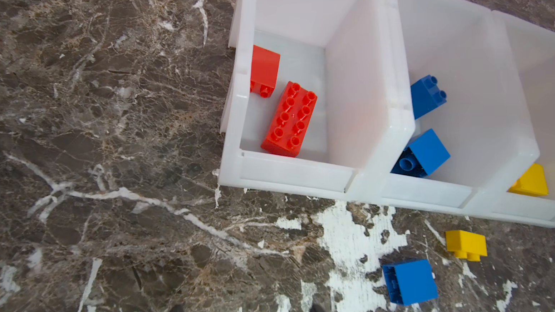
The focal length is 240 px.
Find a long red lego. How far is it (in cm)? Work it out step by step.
Pixel: (284, 139)
Opposite edges: (275, 114), (307, 128)
Size in pixels = √((307 − 275)² + (128 − 114)²) = 35 px
Physical size ≈ 3.1 cm
Depth = focal length × physical size ÷ size in pixels = 240 × 3.1 ÷ 35 = 21.3 cm
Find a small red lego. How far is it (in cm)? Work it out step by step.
Pixel: (265, 58)
Opposite edges: (260, 96), (267, 49)
Size in pixels = √((267 − 260)² + (96 − 49)²) = 48 px
Physical size ≈ 4.5 cm
Depth = focal length × physical size ÷ size in pixels = 240 × 4.5 ÷ 48 = 22.5 cm
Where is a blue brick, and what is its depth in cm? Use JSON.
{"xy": [410, 282], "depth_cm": 21.3}
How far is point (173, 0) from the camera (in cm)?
24.8
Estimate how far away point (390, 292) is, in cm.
22.2
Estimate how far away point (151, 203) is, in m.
0.195
